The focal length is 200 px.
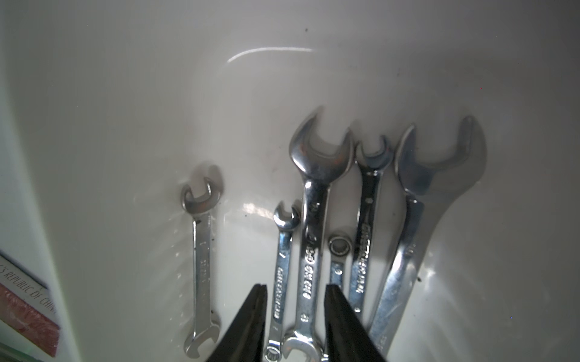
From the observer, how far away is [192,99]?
9.6 cm

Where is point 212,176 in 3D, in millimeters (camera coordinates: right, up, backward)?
(-44, 2, -114)

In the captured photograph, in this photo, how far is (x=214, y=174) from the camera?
0.114m

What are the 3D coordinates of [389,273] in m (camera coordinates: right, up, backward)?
(0.054, -0.047, -0.111)

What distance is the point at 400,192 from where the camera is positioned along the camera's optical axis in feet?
0.321

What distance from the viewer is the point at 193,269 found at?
0.422 ft

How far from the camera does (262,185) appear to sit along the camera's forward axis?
0.111 m

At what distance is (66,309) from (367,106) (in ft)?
0.443

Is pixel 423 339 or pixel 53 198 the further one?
pixel 423 339

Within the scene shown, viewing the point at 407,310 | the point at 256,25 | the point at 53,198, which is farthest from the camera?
the point at 407,310

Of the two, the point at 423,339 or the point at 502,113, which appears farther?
the point at 423,339

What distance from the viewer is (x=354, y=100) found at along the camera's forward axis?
0.090 m

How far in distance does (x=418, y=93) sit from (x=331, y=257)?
0.086 metres

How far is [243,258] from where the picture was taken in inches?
5.03

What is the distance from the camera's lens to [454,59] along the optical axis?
0.078m

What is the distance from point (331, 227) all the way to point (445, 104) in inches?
2.84

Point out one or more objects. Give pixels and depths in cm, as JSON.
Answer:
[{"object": "thick open-end wrench", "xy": [310, 250], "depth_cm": 11.6}, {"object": "thin combination wrench", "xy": [282, 265], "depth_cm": 12.3}]

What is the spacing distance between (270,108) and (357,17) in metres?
0.049
